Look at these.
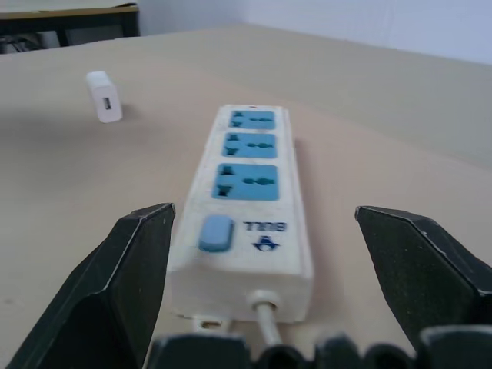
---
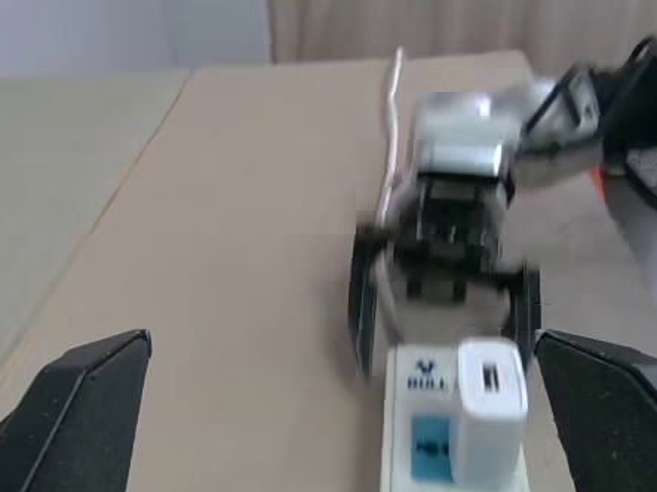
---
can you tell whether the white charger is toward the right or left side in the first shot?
left
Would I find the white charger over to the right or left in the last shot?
right
